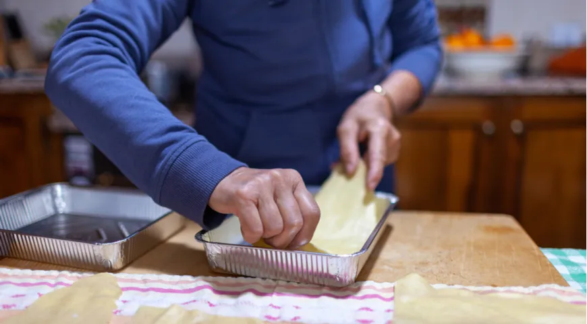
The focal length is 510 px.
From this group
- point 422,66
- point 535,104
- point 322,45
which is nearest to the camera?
point 322,45

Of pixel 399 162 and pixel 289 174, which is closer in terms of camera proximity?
pixel 289 174

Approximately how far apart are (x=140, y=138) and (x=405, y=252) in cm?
39

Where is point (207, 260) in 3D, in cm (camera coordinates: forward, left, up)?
(66, 11, -13)

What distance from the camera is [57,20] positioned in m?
2.25

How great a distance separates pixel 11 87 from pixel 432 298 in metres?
1.76

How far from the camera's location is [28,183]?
6.34ft

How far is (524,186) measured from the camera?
173 centimetres

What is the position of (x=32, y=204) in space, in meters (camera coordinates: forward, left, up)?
(0.80, 0.41, -0.07)

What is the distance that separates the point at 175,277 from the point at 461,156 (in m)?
1.34

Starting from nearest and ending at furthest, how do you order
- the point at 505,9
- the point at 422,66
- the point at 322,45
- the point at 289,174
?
the point at 289,174
the point at 322,45
the point at 422,66
the point at 505,9

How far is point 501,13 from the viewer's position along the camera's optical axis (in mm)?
2168

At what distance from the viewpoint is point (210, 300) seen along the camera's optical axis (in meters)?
0.58

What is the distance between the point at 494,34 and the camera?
2186 millimetres

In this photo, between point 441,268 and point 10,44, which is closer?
point 441,268

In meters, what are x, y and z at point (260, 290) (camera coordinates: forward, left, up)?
(0.59, 0.04, -0.15)

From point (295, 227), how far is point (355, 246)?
0.54ft

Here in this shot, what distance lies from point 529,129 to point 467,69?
0.33m

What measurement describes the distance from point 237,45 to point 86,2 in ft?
6.05

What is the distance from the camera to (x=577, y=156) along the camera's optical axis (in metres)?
1.70

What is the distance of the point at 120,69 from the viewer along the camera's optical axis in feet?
2.11

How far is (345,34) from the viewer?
32.7 inches
